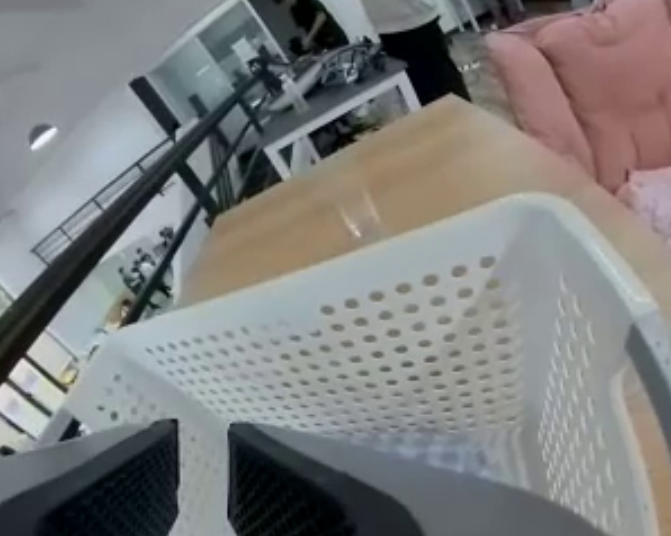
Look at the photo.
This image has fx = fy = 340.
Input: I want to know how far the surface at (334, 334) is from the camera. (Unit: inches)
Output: 8.6 inches
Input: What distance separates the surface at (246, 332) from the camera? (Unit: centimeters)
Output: 22.7 centimeters
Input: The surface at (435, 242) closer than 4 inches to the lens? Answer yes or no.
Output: No
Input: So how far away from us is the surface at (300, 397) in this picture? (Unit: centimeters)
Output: 26.5 centimeters
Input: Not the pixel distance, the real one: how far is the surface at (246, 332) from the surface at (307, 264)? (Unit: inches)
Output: 15.0 inches
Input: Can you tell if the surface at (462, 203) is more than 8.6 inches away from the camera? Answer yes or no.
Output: Yes
